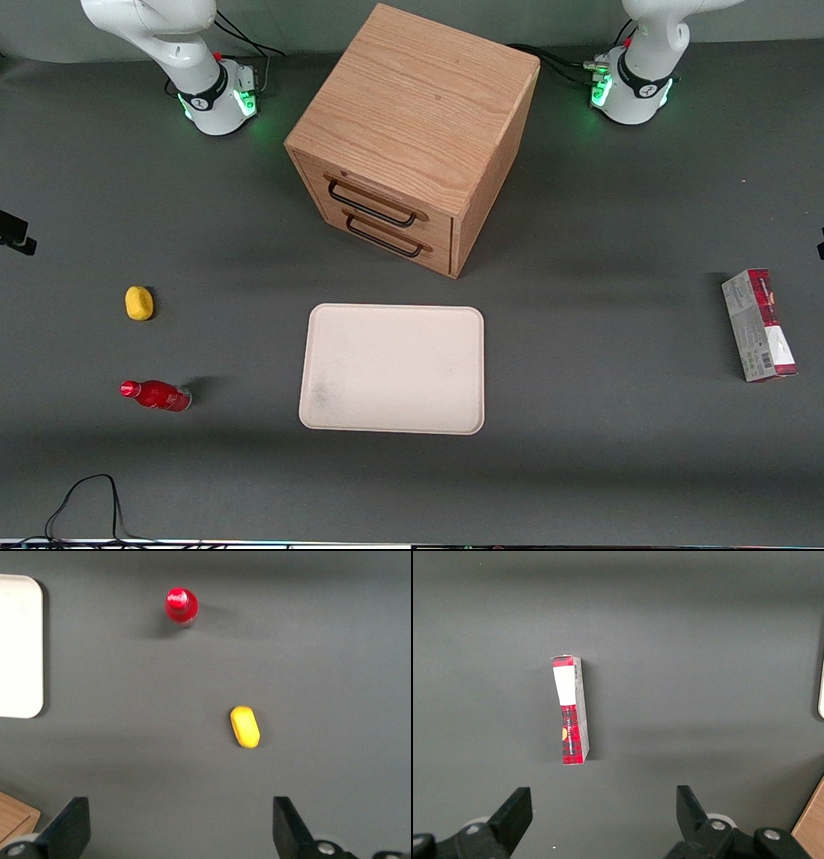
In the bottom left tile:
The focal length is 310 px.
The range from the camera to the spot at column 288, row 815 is 0.121 m.
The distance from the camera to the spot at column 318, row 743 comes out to 0.631 m.
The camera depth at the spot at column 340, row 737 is 0.631 m.
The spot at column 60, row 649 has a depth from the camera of 0.586 m.
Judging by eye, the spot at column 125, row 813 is 0.648 m from the camera.
